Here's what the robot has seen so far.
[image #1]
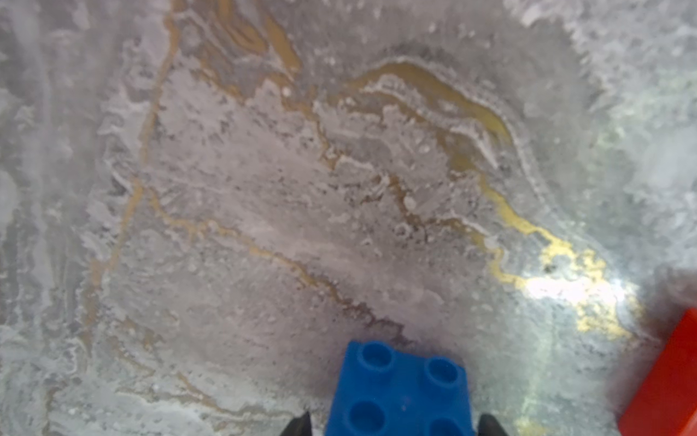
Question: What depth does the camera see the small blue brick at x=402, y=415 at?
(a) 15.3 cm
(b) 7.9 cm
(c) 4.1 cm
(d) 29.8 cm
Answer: (b)

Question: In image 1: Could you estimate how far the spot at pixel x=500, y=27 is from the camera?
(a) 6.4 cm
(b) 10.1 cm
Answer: (a)

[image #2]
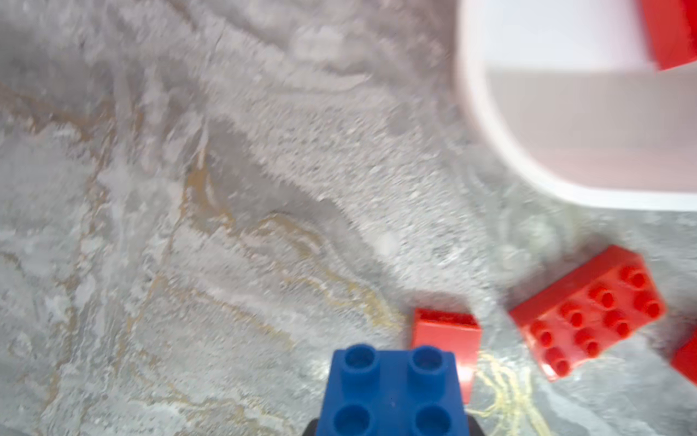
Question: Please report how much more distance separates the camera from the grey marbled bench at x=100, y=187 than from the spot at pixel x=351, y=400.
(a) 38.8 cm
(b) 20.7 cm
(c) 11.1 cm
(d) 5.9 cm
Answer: (c)

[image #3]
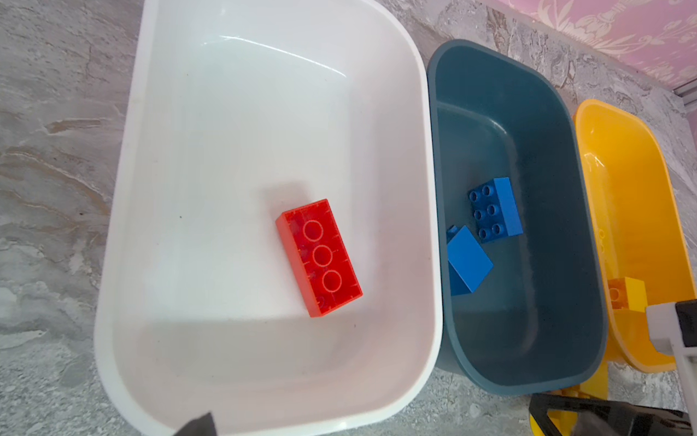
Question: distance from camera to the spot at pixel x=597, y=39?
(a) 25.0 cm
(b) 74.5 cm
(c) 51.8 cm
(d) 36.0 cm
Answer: (c)

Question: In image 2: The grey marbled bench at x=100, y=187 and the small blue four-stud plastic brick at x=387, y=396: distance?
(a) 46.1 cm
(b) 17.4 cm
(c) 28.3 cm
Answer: (b)

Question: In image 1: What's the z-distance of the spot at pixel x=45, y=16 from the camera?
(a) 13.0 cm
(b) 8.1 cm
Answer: (b)

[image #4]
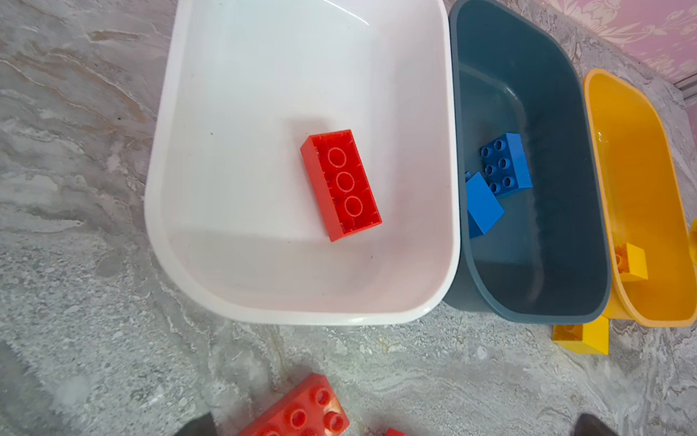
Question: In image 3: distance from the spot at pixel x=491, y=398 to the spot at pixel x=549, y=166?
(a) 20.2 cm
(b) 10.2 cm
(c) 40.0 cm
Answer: (a)

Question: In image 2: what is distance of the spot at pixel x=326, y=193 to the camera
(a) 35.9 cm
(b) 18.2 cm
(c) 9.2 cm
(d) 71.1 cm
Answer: (b)

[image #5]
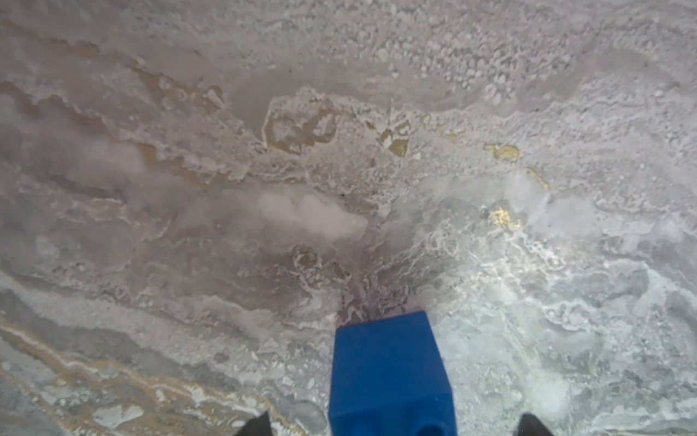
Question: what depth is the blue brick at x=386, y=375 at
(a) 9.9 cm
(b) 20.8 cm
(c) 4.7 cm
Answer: (a)

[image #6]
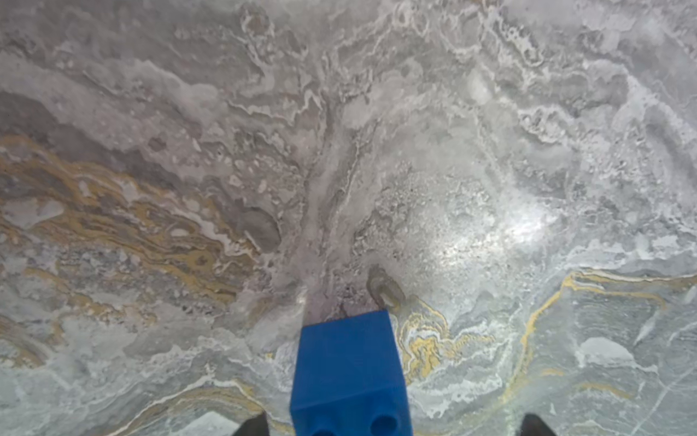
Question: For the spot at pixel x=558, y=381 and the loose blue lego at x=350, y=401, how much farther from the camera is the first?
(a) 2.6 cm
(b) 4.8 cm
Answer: (b)

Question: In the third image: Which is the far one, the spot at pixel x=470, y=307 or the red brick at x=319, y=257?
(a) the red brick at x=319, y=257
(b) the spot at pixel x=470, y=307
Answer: (b)

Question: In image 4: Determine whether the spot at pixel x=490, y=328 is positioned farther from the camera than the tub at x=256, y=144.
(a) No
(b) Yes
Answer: (b)

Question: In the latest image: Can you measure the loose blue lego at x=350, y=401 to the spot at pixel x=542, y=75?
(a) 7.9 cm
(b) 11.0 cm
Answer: (b)

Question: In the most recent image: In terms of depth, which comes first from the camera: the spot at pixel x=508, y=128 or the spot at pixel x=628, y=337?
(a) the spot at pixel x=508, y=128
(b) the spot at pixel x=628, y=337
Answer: (a)

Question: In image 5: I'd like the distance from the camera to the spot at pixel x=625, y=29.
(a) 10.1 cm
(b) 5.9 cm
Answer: (a)

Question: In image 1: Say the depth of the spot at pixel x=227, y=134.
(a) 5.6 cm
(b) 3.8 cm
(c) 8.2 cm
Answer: (c)

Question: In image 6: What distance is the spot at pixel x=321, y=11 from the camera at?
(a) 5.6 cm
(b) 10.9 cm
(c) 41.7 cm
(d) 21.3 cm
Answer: (b)

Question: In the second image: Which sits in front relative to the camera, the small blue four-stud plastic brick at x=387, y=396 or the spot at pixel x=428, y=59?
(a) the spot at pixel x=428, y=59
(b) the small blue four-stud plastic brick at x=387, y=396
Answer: (b)

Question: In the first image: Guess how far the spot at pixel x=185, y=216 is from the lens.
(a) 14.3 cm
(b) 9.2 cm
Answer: (b)

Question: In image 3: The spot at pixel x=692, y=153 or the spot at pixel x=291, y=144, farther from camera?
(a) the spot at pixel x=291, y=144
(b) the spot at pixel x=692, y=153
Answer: (b)

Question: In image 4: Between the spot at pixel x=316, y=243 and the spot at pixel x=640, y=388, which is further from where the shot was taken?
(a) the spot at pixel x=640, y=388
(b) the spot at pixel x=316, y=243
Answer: (a)

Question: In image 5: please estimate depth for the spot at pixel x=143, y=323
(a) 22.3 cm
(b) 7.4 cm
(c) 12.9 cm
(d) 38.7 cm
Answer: (c)

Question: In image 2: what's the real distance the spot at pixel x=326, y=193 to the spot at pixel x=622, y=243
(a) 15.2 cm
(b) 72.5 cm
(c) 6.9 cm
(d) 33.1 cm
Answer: (a)

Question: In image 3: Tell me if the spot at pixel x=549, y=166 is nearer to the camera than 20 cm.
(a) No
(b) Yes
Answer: (a)

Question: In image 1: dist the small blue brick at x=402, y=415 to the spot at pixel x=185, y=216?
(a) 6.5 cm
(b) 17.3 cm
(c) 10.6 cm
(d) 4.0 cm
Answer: (a)

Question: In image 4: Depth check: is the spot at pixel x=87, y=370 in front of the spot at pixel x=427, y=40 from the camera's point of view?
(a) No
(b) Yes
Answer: (b)

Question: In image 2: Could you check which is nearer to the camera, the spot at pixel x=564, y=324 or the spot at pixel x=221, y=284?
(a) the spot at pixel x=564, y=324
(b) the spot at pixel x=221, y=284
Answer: (a)

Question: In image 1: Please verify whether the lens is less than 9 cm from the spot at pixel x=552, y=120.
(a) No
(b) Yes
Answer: (b)

